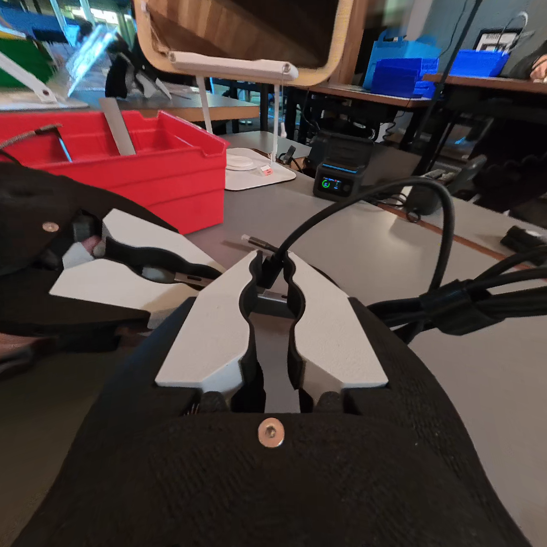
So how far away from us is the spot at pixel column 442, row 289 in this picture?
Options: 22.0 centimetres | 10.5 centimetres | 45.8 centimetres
10.5 centimetres
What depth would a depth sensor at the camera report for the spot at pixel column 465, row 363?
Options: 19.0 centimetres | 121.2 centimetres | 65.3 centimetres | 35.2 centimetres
19.0 centimetres
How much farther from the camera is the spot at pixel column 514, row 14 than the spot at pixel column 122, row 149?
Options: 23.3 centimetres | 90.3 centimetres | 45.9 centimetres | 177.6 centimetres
177.6 centimetres
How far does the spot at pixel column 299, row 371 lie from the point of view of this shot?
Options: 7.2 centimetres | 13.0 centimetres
7.2 centimetres
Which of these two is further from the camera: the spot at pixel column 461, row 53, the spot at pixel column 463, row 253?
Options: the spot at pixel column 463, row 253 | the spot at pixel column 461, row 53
the spot at pixel column 461, row 53
